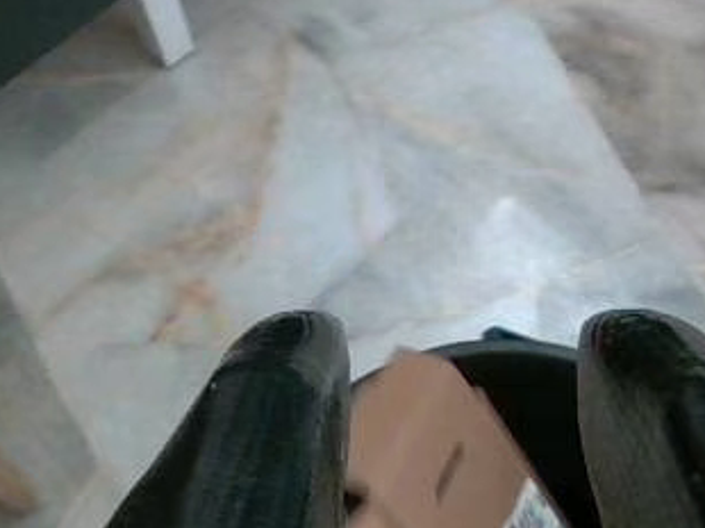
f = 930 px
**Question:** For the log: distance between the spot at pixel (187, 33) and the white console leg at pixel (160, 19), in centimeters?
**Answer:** About 4.8 cm

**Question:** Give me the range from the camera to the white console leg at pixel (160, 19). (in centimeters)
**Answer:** About 94.0 cm

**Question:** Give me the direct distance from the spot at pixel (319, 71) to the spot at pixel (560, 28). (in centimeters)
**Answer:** About 26.4 cm

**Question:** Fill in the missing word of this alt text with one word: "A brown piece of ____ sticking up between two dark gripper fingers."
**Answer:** Cardboard

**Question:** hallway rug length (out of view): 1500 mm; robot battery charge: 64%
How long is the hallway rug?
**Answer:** 1500 mm

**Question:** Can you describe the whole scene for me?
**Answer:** The camera looks down past two dark, rounded gripper fingers at a pale, marble-patterned surface with grey and rusty-orange veins. Between the fingers, brown cardboard with a black-and-white printed patch sits in front of a dark, round-edged object. A white leg-like piece shows at the top left, and the picture is somewhat blurry.

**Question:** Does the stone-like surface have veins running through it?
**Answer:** Yes, it does.

